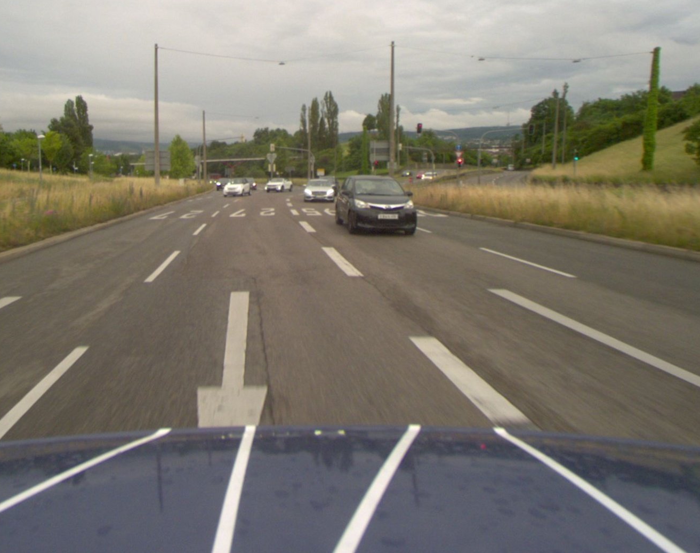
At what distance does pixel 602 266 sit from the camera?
998 centimetres

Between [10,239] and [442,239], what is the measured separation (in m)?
10.3

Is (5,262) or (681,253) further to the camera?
(681,253)

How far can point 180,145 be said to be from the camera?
223ft

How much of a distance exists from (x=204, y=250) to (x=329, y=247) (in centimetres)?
284

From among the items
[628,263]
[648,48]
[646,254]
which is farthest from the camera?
[648,48]

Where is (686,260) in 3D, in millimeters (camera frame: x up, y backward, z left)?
(452, -10721, -6102)

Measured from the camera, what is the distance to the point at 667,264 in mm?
10474

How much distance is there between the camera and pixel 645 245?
11.8 m

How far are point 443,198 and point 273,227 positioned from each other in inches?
424

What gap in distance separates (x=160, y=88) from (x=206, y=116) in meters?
30.1

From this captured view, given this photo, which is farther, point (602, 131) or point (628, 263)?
point (602, 131)

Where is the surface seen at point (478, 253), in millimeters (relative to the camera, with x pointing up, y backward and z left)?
(564, -10933, -2512)

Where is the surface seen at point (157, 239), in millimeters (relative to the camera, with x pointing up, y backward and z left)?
(941, -12597, 5322)

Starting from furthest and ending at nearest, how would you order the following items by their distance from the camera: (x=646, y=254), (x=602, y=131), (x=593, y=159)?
(x=602, y=131) → (x=593, y=159) → (x=646, y=254)

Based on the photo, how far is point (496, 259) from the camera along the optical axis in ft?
33.2

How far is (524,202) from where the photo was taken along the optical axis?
59.3 feet

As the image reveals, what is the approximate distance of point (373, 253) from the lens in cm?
1044

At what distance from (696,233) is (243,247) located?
947 centimetres

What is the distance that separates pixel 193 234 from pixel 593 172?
46134mm

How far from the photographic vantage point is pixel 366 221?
13730 millimetres

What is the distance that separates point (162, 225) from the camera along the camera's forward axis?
1596 centimetres

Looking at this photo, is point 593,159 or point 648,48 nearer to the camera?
point 648,48
